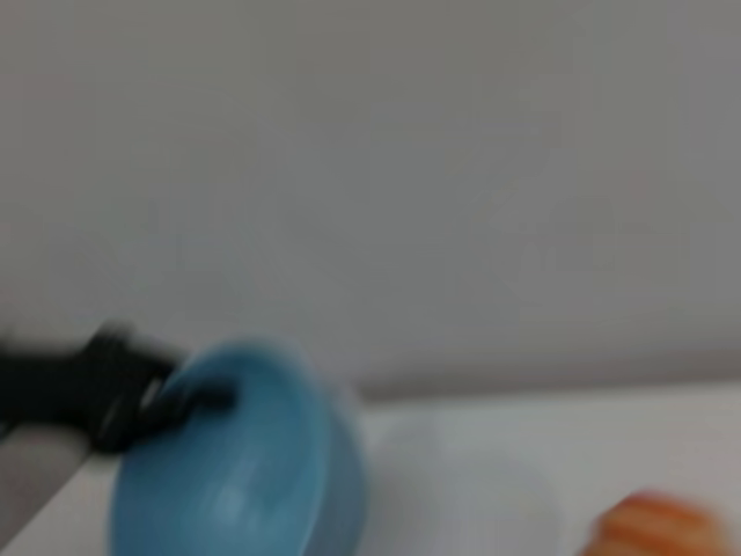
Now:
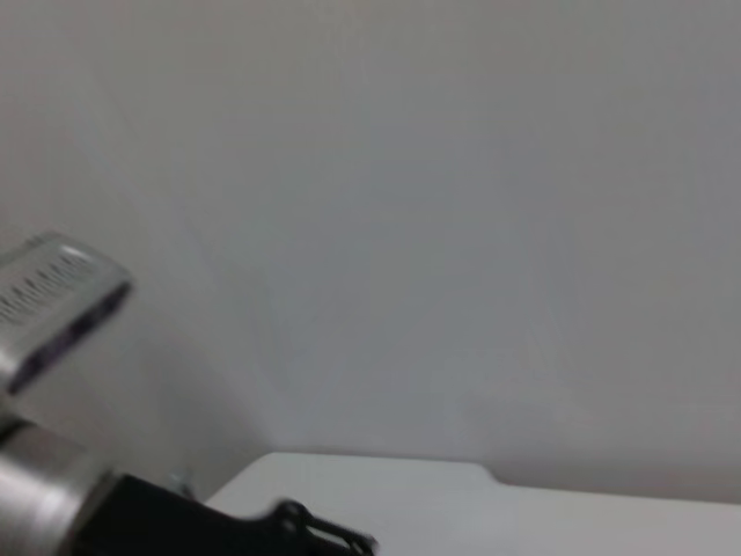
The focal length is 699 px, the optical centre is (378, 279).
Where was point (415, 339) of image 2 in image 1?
[265, 267]
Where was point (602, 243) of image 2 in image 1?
[429, 147]
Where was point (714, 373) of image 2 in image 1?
[548, 264]
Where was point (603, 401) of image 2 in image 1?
[453, 304]
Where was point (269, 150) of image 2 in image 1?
[66, 77]
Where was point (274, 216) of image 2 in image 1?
[89, 151]
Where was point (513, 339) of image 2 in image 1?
[360, 255]
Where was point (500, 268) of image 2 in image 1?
[335, 183]
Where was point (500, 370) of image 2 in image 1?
[353, 287]
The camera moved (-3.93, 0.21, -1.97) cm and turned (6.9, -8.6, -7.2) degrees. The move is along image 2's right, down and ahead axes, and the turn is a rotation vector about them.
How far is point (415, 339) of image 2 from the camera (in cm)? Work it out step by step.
Match in image 1: (265, 267)
Lens distortion: small
Corrected for the turn = (265, 267) rotated by (-6.9, 8.6, 7.2) degrees = (368, 344)
Disparity in x = 368 - 415 = -47 px
Pixels from centre = 368 - 378 = -10 px
Depth = (focal length * move right - pixels from centre * move ahead) / disparity = (699 * (-3.93) - (-10) * (-1.97)) / (-47) = (-2747.07 - 19.7) / (-47) = -2766.77 / (-47) = 58.9 cm
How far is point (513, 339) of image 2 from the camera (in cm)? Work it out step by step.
Match in image 1: (360, 255)
Lens distortion: small
Corrected for the turn = (360, 255) rotated by (-6.9, 8.6, 7.2) degrees = (463, 344)
Disparity in x = 463 - 513 = -50 px
Pixels from centre = 463 - 378 = 85 px
Depth = (focal length * move right - pixels from centre * move ahead) / disparity = (699 * (-3.93) - 85 * (-1.97)) / (-50) = (-2747.07 - (-167.45)) / (-50) = -2579.62 / (-50) = 51.6 cm
